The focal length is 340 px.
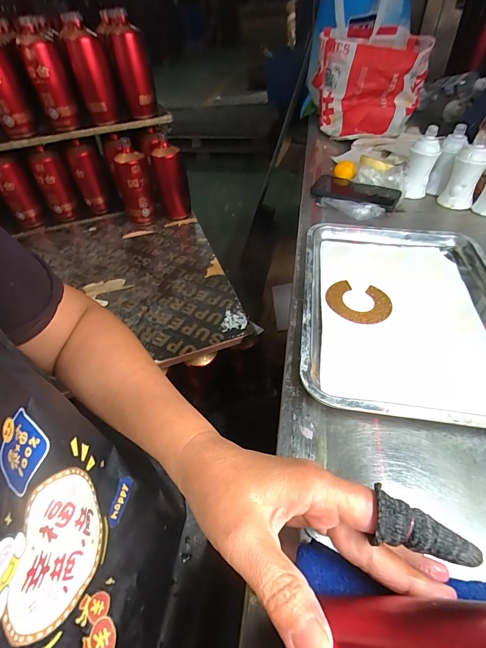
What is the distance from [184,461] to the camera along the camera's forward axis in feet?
0.680

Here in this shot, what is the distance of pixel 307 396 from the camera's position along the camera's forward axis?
1.104 ft

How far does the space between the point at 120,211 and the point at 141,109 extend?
282 millimetres

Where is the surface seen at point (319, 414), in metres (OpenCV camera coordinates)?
(0.075, 0.089, 0.329)

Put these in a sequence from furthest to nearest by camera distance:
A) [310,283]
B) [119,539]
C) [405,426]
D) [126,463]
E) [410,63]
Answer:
[410,63] > [310,283] > [405,426] > [126,463] > [119,539]

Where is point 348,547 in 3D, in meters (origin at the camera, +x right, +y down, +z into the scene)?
(0.059, 0.125, 0.188)

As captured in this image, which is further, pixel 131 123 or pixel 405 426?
pixel 131 123

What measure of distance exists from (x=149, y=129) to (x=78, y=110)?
17.8 cm

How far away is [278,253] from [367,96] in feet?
2.198

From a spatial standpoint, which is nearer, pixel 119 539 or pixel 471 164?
pixel 119 539

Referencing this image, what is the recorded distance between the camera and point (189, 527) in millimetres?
357

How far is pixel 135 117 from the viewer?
2.872 feet

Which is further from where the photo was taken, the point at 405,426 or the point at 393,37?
the point at 393,37

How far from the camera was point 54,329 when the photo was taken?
0.298m

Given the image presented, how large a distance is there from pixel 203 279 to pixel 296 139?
86.1 cm

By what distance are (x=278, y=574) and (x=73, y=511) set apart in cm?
13.9

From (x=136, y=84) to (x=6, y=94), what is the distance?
30.1 centimetres

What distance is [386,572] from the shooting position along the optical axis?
0.180 meters

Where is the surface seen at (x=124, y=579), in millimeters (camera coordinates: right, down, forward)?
(-85, 183, 240)

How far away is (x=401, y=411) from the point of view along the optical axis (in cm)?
31.2

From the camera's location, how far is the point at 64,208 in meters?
0.966

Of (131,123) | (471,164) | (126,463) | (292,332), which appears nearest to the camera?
(126,463)

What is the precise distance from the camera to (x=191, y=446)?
215 mm
